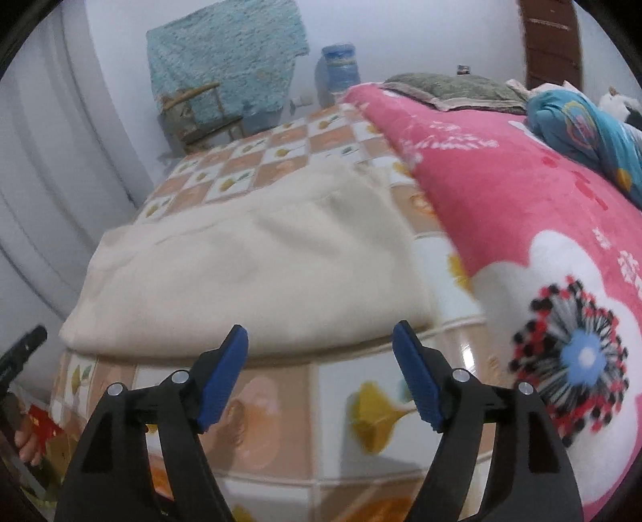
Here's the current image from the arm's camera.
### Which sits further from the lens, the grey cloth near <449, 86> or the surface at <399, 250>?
The grey cloth near <449, 86> lies farther out.

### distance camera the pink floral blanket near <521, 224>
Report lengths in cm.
The camera is 17.0 centimeters from the pink floral blanket near <521, 224>.

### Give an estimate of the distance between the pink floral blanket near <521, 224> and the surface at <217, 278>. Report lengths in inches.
It's about 11.1 inches.

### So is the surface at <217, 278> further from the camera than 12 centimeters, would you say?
Yes.

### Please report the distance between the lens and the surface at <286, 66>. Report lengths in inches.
About 58.2 inches from the camera.

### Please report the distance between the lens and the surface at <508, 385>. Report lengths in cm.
About 12.7 centimeters from the camera.

